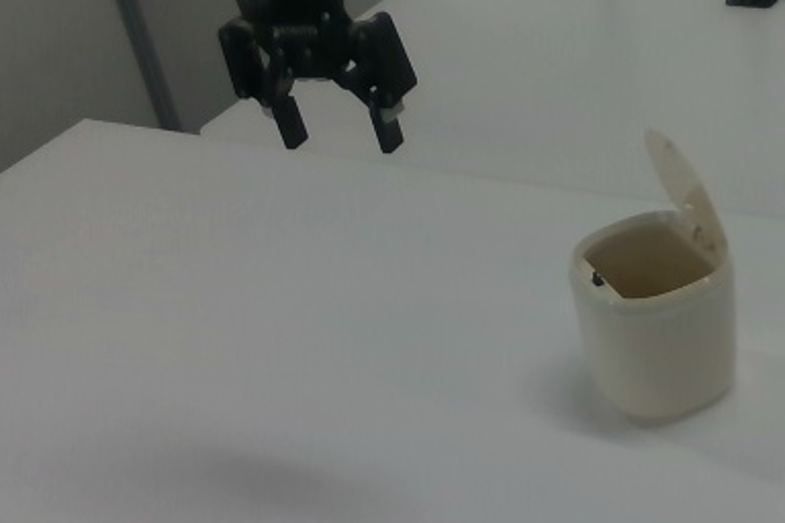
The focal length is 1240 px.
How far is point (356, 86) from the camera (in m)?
0.90
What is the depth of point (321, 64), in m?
0.89
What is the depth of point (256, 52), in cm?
94.4
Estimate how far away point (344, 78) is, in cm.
88.9
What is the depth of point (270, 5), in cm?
85.4
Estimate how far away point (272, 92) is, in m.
0.94
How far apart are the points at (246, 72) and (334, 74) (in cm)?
8.9
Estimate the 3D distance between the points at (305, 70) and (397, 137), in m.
0.08
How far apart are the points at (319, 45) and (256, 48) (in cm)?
7.3
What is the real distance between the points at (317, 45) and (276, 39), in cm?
3.7
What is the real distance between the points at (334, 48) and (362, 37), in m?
0.03
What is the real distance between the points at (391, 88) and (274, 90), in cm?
10.8
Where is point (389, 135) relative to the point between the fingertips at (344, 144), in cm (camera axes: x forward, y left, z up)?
-3.5, -4.0, 0.3
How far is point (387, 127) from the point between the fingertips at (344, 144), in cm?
5.6
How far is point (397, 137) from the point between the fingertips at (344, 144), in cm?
5.8
